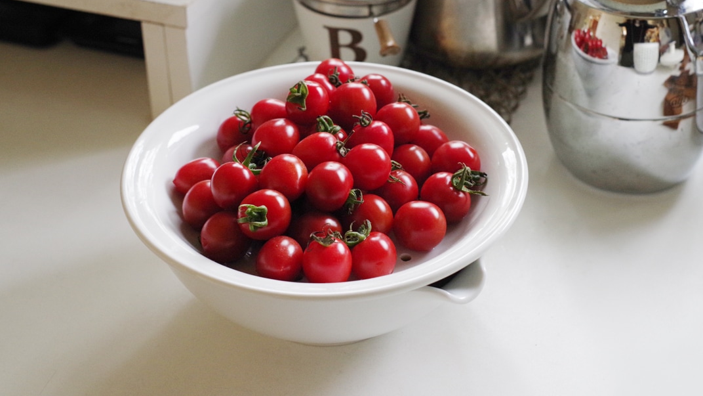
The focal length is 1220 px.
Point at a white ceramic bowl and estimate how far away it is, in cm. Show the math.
Position in the image: (328, 298)
Opposite edges: (123, 207), (514, 219)
Apparent span = √((514 - 123)² + (219 - 207)²) = 391 px
Physical span ≈ 22.8 cm
Depth = focal length × physical span / apparent span = 1220 × 22.8 / 391 = 71.1 cm
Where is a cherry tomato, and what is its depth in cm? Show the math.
Position in the image: (264, 214)
Opposite edges: (239, 223), (288, 205)
Apparent span = √((288 - 239)² + (223 - 205)²) = 52 px
Physical span ≈ 3.1 cm
Depth = focal length × physical span / apparent span = 1220 × 3.1 / 52 = 72.7 cm
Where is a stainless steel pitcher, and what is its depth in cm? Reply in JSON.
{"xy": [640, 39], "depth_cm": 80.4}
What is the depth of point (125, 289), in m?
0.803
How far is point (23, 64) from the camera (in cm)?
103.3
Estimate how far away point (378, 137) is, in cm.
74.7
